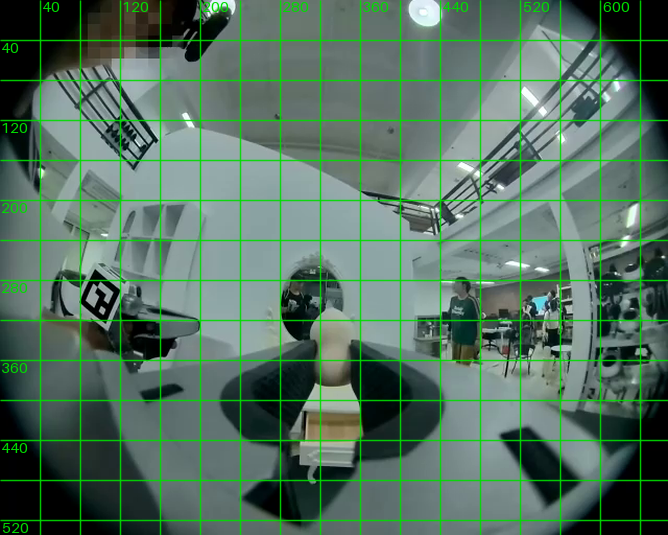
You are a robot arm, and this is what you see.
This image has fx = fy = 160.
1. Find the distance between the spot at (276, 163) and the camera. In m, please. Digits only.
1.37
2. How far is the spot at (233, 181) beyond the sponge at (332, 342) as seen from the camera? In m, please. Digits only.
1.17
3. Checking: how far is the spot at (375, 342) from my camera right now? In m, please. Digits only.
1.08
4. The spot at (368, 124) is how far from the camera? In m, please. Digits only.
3.19
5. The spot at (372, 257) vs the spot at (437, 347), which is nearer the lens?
spot at (372, 257)
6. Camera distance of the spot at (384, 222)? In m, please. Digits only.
1.33
